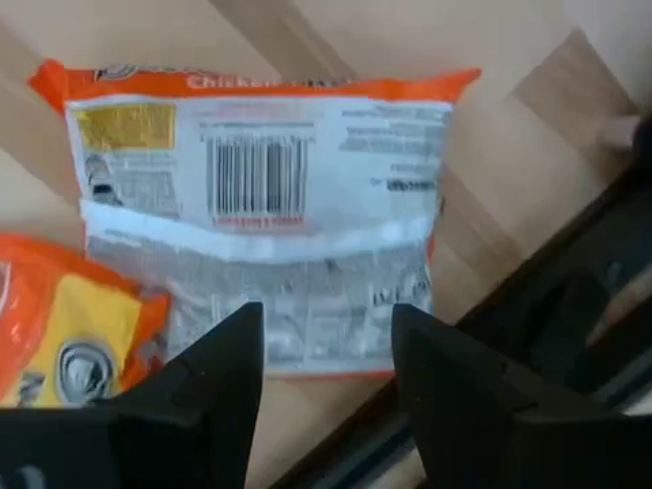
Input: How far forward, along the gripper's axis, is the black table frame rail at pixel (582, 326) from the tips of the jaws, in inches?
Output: 2.0 in
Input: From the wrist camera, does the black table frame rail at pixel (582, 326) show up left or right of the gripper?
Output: right
